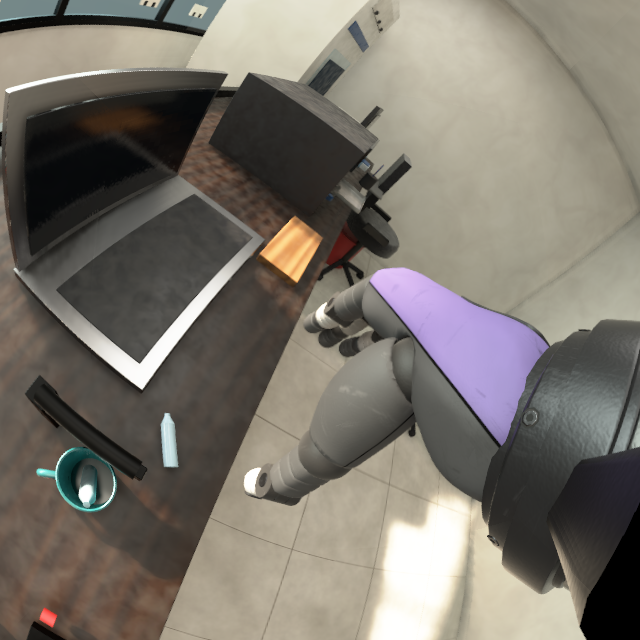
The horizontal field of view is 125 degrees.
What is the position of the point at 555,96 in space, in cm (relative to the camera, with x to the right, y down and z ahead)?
(228.6, -217.0, 156.4)

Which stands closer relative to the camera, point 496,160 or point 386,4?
point 386,4

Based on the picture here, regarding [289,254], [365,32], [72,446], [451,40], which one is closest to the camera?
[72,446]

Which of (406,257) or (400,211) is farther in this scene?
(406,257)

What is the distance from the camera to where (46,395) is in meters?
0.231

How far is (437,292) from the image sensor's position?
0.091m

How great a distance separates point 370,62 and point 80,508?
3.252 metres

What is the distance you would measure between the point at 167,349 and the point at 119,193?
0.378 metres

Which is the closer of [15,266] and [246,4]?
[15,266]

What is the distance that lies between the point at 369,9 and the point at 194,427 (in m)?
2.182

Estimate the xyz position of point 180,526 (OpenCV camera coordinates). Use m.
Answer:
(-0.220, 0.325, 0.343)

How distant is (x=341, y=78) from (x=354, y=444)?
2.827m

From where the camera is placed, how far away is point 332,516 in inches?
54.20

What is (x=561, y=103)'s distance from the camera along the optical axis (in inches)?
62.25

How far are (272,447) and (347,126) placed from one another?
1567 mm

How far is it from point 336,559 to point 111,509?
144.4 centimetres

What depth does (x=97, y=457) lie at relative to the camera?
292 millimetres

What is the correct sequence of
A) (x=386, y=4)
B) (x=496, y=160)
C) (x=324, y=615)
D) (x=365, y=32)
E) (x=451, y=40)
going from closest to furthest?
(x=324, y=615), (x=386, y=4), (x=365, y=32), (x=451, y=40), (x=496, y=160)

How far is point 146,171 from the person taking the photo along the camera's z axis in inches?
21.37

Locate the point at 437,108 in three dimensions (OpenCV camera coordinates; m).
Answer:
(1.110, -1.999, 2.103)

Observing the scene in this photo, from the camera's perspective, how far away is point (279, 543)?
1.131 m

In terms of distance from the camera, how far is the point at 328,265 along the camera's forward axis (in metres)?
2.668

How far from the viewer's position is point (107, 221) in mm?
509
